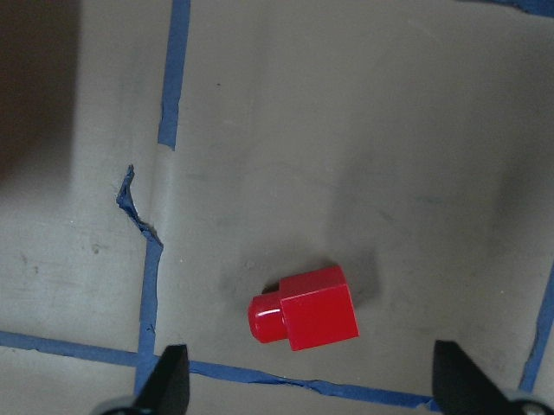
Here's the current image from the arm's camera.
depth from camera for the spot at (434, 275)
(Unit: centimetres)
23.7
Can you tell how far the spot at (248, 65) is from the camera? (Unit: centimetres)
21.8
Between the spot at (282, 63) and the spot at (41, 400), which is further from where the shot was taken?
spot at (41, 400)
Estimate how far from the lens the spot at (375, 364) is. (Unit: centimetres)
24.8
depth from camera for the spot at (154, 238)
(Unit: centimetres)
23.5
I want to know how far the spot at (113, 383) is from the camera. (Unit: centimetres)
25.3
